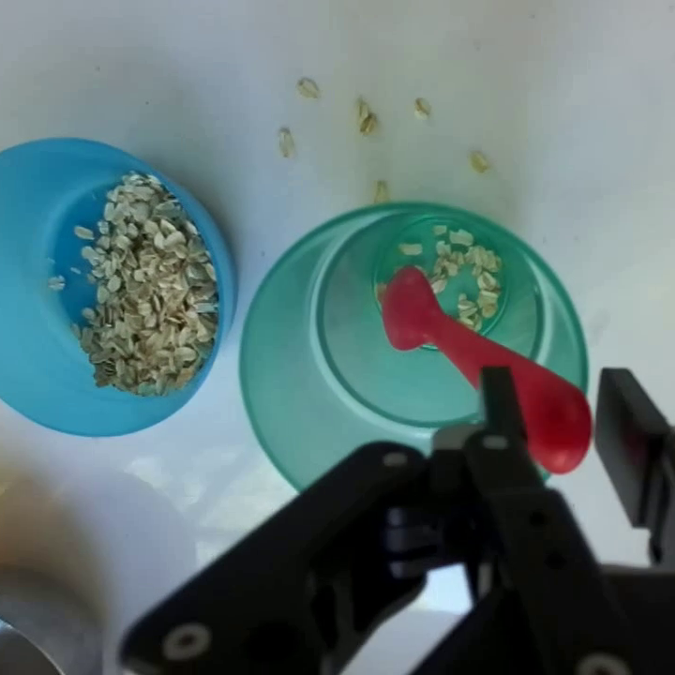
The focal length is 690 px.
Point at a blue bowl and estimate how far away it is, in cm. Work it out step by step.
Pixel: (9, 281)
Endpoints: (4, 401), (156, 172)
Apparent size = sqrt((156 - 4)^2 + (401 - 172)^2) = 275 px
Physical size: about 11.5 cm
Depth = focal length * physical size / apparent size = 690 * 11.5 / 275 = 28.9 cm
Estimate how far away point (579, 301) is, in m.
0.306
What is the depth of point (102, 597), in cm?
36.7
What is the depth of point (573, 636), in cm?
7.3
